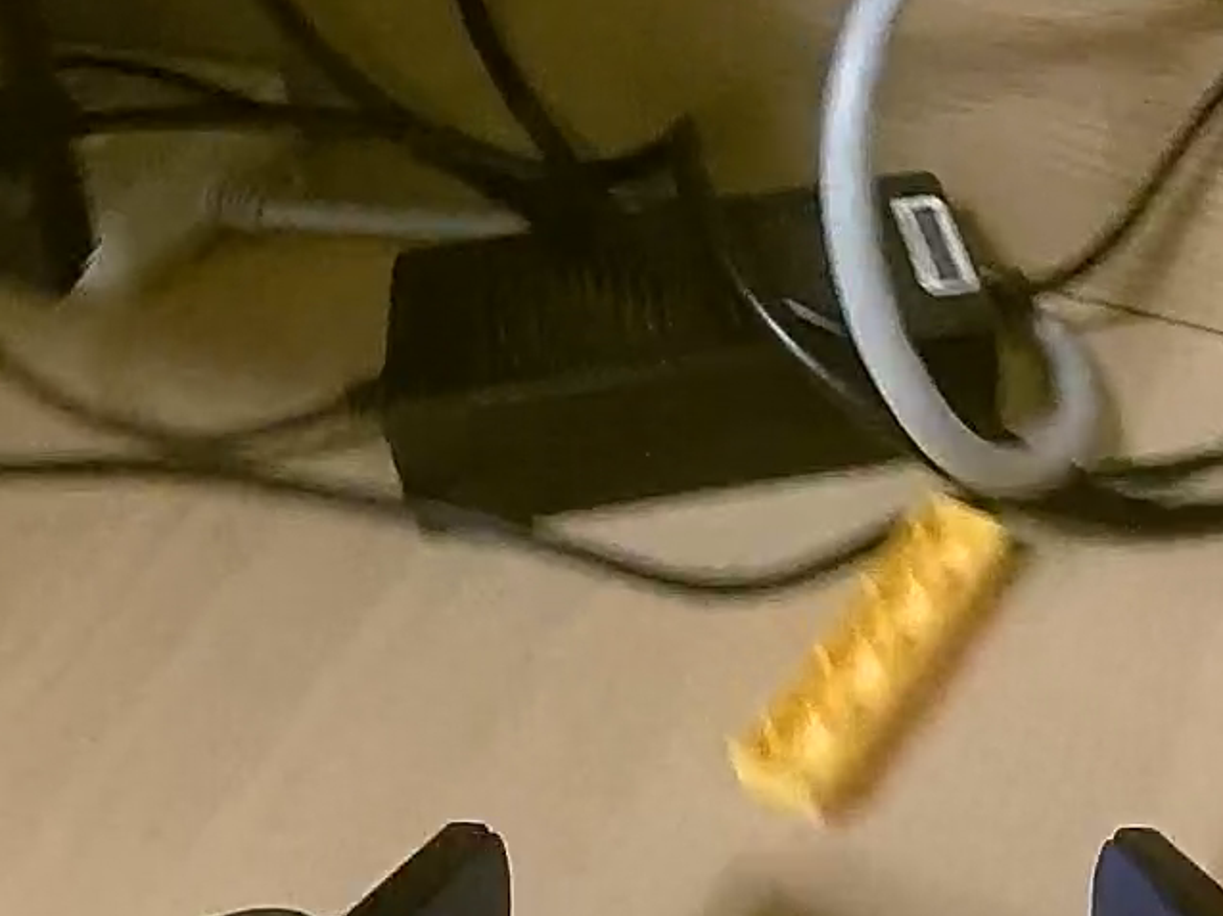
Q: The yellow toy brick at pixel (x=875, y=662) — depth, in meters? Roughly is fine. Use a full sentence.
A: The camera is separated from the yellow toy brick at pixel (x=875, y=662) by 0.23 meters.
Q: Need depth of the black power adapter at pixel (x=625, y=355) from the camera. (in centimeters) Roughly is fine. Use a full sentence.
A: The distance from the camera to the black power adapter at pixel (x=625, y=355) is 26 centimeters.
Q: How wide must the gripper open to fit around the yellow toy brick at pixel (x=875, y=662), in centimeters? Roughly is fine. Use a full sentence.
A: A grasp on the yellow toy brick at pixel (x=875, y=662) requires a jaw opening of about 2 centimeters.
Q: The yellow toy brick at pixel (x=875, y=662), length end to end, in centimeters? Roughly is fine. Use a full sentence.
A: The overall length of the yellow toy brick at pixel (x=875, y=662) works out to 6 centimeters.
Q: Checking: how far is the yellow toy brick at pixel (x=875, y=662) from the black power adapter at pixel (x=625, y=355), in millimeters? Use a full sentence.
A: A string stretched from the yellow toy brick at pixel (x=875, y=662) to the black power adapter at pixel (x=625, y=355) would measure 72 millimeters.
